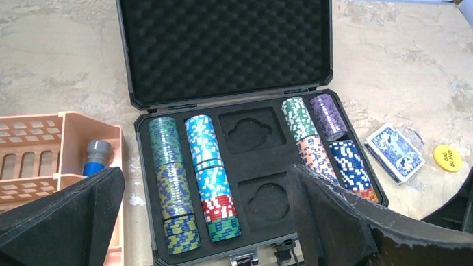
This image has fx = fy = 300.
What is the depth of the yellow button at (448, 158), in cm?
51.3
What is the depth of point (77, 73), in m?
0.495
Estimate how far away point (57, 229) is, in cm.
8.8
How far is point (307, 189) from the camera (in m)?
0.124
